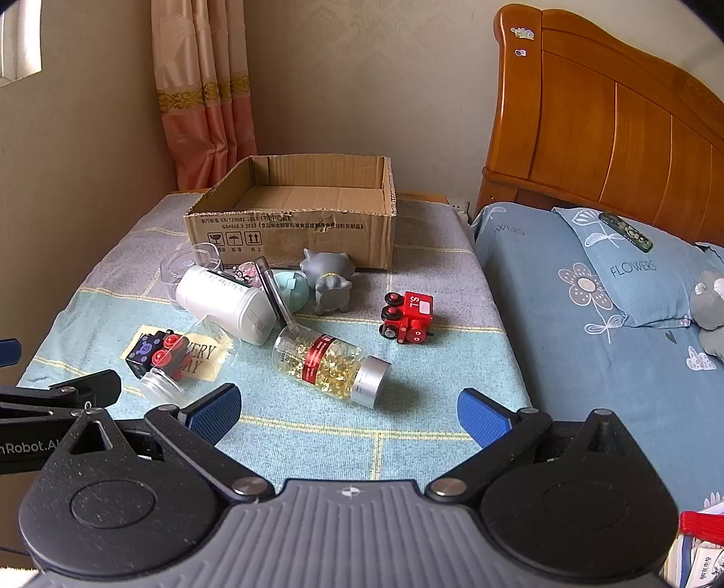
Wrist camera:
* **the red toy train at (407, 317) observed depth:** 322 millimetres.
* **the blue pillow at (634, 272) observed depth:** 531 millimetres.
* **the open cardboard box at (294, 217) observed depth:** 363 millimetres.
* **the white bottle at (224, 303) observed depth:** 279 millimetres.
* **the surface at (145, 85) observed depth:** 598 millimetres.
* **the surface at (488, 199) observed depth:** 861 millimetres.
